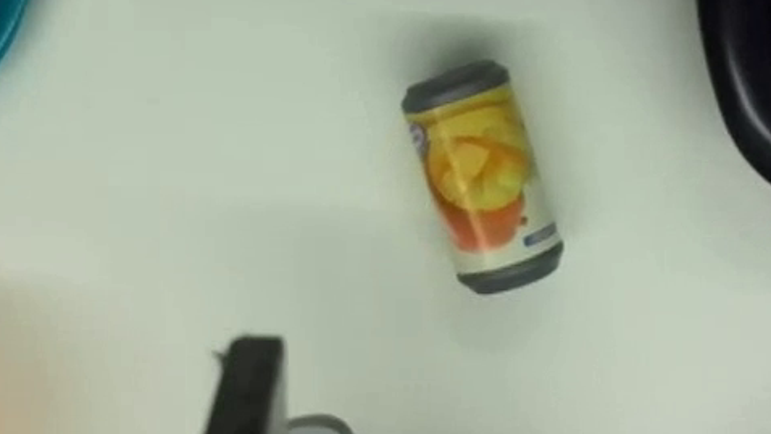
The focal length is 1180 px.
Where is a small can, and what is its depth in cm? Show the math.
Position in the image: (463, 113)
Opposite edges: (448, 72), (517, 285)
Size in the image = √((517 - 448)² + (285 - 72)²) = 224 px
Physical size ≈ 5.4 cm
Depth = focal length · physical size / size in the image = 1180 · 5.4 / 224 = 28.4 cm
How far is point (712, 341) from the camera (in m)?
0.31
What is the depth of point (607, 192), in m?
0.30
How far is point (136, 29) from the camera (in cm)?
31.4
